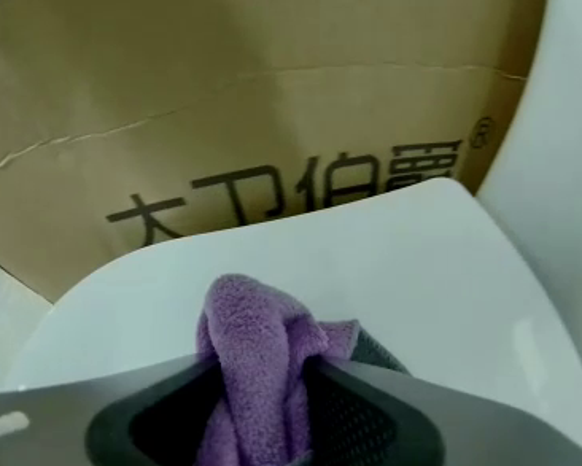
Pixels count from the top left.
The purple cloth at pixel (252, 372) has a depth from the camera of 88 millimetres.
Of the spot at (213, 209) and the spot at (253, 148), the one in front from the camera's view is the spot at (253, 148).
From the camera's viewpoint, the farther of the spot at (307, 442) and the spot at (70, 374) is the spot at (70, 374).
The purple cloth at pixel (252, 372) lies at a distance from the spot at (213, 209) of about 154 millimetres.
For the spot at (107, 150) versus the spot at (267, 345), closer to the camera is the spot at (267, 345).
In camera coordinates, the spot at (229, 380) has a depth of 87 millimetres.
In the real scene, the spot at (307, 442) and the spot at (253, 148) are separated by 185 millimetres, point to point.
